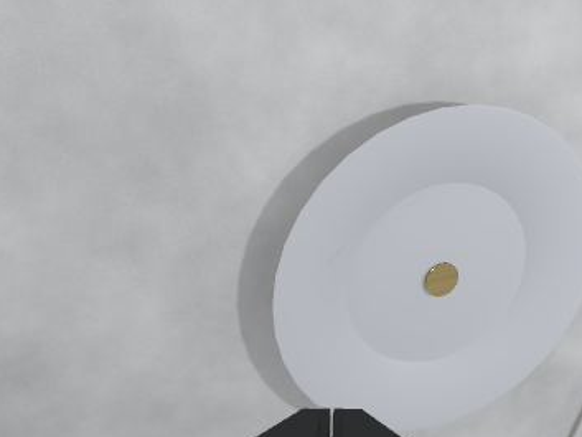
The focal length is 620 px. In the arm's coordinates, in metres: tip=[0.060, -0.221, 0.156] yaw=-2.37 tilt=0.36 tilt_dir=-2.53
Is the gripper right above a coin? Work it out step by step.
Coin: pixel (441, 279)
Going straight down, the gripper lands at: (220, 192)
Gap right in the image ≈ 0.113 m
Gap up in the image ≈ -0.060 m
Image right, in the arm's axes = (cos(yaw), sin(yaw)) = (cos(-2.37), sin(-2.37)) = (-0.717, -0.697)
Image up, in the arm's axes = (-sin(yaw), cos(yaw)) = (0.697, -0.717)
Move = gap right · image right + gap up · image up = 0.113 · (-0.717, -0.697) + (-0.060) · (0.697, -0.717) = (-0.123, -0.036) m
Target = tip + move = (0.060, -0.221) + (-0.123, -0.036) = (-0.063, -0.257) m
Distance to move = √((-0.123)² + (-0.036)²) = 0.128 m
Lined up (within 0.02 m)? 0.128 ≥ 0.02, so no
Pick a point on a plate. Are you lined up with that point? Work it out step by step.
Plate: pixel (414, 221)
Going straight down, the gripper lands at: (220, 192)
Gap right in the image ≈ 0.097 m
Gap up in the image ≈ -0.025 m
Image right, in the arm's axes = (cos(yaw), sin(yaw)) = (cos(-2.37), sin(-2.37)) = (-0.717, -0.697)
Image up, in the arm's axes = (-sin(yaw), cos(yaw)) = (0.697, -0.717)
Move = gap right · image right + gap up · image up = 0.097 · (-0.717, -0.697) + (-0.025) · (0.697, -0.717) = (-0.087, -0.050) m
Target = tip + move = (0.060, -0.221) + (-0.087, -0.050) = (-0.027, -0.271) m
Distance to move = √((-0.087)² + (-0.050)²) = 0.100 m
Lined up (within 0.02 m)? 0.100 ≥ 0.02, so no
